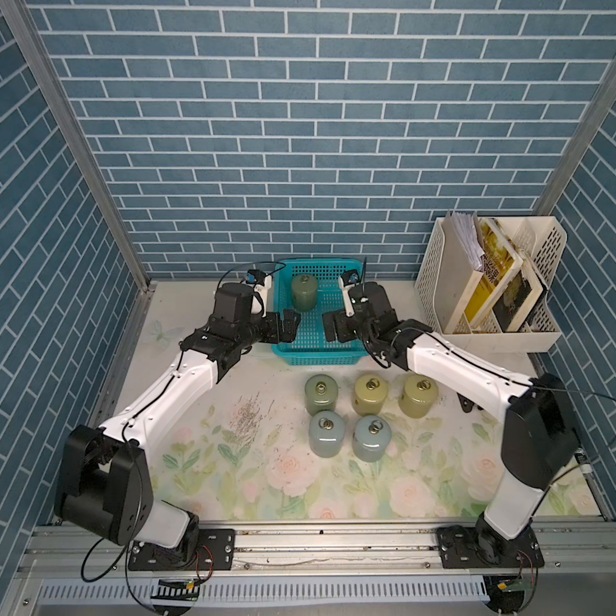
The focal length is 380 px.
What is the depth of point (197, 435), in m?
0.910
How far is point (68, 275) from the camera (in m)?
0.889
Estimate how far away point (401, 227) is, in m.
1.120
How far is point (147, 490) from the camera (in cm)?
45.5
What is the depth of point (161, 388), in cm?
51.1
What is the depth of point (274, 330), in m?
0.749
